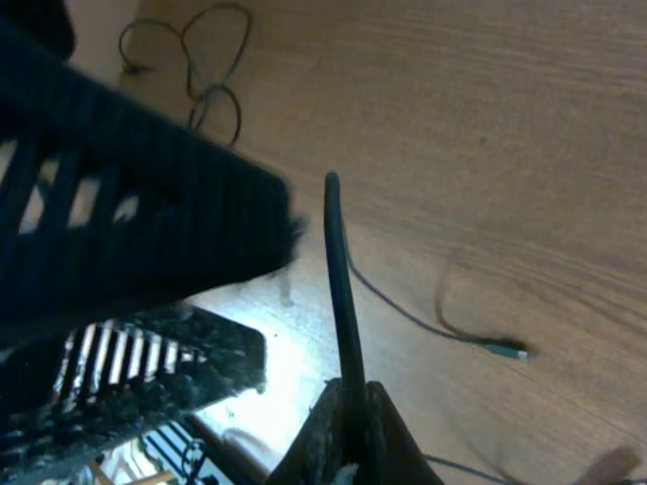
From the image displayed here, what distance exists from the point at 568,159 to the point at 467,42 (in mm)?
147

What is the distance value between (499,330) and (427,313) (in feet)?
0.215

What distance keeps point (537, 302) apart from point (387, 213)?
0.160m

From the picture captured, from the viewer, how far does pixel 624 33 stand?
0.316 meters

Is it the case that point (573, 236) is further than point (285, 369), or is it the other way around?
point (285, 369)

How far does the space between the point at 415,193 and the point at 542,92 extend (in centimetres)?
13.8

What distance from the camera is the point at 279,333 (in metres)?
0.499

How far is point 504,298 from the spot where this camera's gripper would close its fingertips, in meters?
0.297

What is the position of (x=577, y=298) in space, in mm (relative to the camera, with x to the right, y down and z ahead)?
(196, 43, 321)

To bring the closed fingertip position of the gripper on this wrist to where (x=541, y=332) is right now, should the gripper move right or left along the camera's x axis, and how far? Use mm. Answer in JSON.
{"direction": "right", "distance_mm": 166}

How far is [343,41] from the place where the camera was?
1.572ft

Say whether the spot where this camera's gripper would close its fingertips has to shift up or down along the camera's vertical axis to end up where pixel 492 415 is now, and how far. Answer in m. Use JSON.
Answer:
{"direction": "down", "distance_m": 0.110}

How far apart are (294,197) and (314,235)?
54 mm

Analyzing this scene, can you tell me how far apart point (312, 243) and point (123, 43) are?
531 mm

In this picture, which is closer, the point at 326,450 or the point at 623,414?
the point at 326,450

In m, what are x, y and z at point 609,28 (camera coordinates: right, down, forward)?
(0.225, -0.168, 0.322)

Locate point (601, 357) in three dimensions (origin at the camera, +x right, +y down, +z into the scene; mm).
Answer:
(208, 86, 308)

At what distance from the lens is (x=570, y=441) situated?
0.317 m

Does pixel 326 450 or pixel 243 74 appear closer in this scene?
pixel 326 450

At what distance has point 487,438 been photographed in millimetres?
354

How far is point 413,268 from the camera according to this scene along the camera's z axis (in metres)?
0.407

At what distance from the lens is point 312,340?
0.470 m

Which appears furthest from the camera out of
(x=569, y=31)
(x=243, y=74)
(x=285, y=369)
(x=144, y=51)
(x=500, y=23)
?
(x=144, y=51)

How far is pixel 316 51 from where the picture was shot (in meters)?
0.502

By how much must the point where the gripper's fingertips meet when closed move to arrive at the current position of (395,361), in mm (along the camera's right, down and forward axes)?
(61, 78, 316)

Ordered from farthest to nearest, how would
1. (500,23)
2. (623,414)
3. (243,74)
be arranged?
(243,74) → (500,23) → (623,414)

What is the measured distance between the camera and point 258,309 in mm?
522
